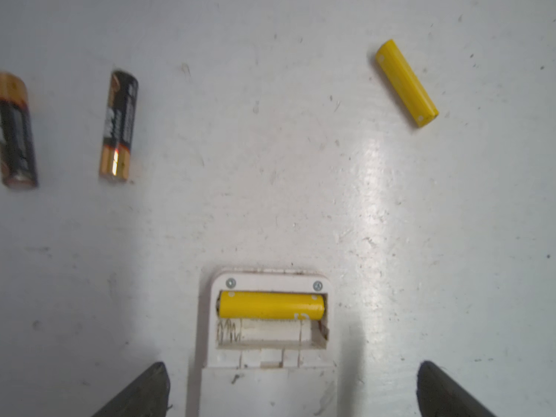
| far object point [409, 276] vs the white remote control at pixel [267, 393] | point [409, 276] |
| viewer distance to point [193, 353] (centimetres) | 10.6 |
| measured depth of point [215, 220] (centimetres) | 11.6 |
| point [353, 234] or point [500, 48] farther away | point [500, 48] |
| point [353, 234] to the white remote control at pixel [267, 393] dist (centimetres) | 7.4 |
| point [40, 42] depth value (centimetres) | 12.3 |
